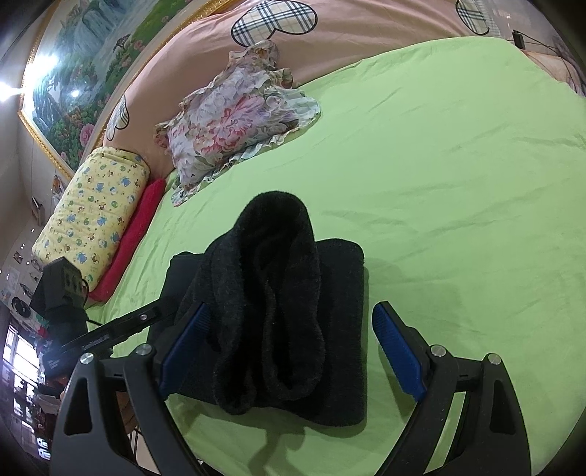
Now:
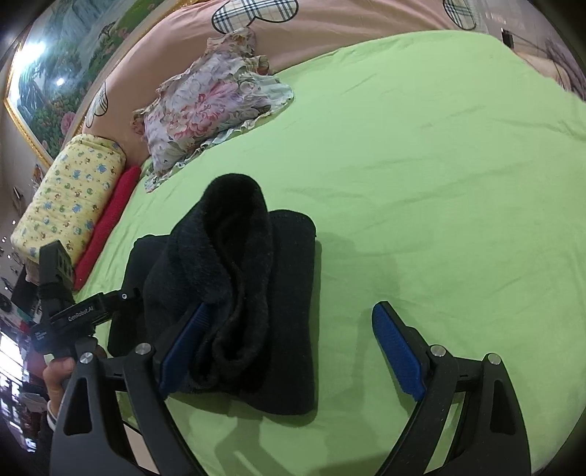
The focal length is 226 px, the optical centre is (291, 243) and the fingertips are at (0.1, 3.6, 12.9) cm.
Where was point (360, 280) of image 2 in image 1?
[405, 303]
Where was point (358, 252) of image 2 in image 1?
[403, 277]
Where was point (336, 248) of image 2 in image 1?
[382, 274]
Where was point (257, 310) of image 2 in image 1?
[311, 336]
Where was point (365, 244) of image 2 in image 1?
[410, 269]
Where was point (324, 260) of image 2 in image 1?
[371, 285]
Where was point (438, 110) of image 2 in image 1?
[464, 130]
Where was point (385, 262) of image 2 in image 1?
[428, 287]
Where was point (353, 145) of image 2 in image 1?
[389, 168]
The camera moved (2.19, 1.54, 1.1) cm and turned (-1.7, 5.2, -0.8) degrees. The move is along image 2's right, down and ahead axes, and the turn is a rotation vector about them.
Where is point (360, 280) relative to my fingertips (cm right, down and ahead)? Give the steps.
Match in image 1: (405, 303)
Lens distortion: too large to triangulate
Estimated depth ≈ 13.0 cm
Right of the camera ≈ 4.2 cm
Down from the camera ≈ 2.2 cm
From the fingertips = (right, down, depth) - fingertips = (4.2, 2.2, 13.0) - (0.1, 3.6, 12.9) = (4.1, -1.4, 0.1) cm
Would the fingertips close on that exact spot? maybe
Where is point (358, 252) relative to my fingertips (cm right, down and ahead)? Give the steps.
Match in image 1: (403, 277)
Lens distortion: too large to triangulate
Estimated depth ≈ 14.1 cm
Right of the camera ≈ 4.4 cm
Down from the camera ≈ 0.6 cm
From the fingertips = (right, down, depth) - fingertips = (4.4, 0.6, 14.1) - (0.1, 3.6, 12.9) = (4.3, -3.0, 1.2) cm
Would the fingertips close on that exact spot? no
